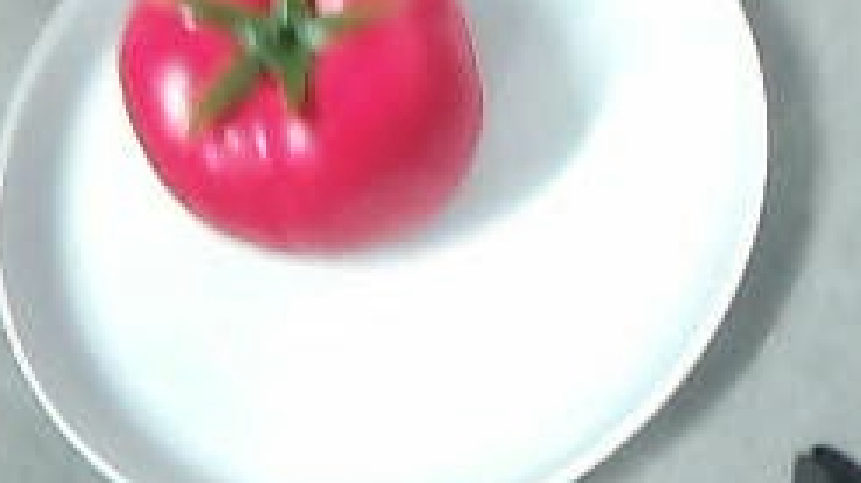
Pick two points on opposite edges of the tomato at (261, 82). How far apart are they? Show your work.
Real size ≈ 7.7 cm
Opposite edges: (124, 82), (477, 82)
Size in pixels = 477 − 124 = 353 px
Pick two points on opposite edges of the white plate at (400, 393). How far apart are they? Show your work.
Real size ≈ 18.3 cm
Opposite edges: (22, 361), (736, 4)
Size in pixels = √((736 − 22)² + (361 − 4)²) = 798 px
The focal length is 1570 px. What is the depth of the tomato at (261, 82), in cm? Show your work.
Depth = focal length × real size ÷ size in pixels = 1570 × 7.7 ÷ 353 = 34.2 cm
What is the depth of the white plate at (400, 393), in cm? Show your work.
Depth = focal length × real size ÷ size in pixels = 1570 × 18.3 ÷ 798 = 36.0 cm
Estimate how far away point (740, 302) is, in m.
0.34
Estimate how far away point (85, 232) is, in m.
0.39
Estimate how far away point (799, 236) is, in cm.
34.3
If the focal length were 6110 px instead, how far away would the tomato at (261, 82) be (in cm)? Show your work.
Depth = focal length × real size ÷ size in pixels = 6110 × 7.7 ÷ 353 = 133.3 cm
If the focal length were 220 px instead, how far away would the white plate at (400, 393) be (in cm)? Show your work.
Depth = focal length × real size ÷ size in pixels = 220 × 18.3 ÷ 798 = 5.0 cm
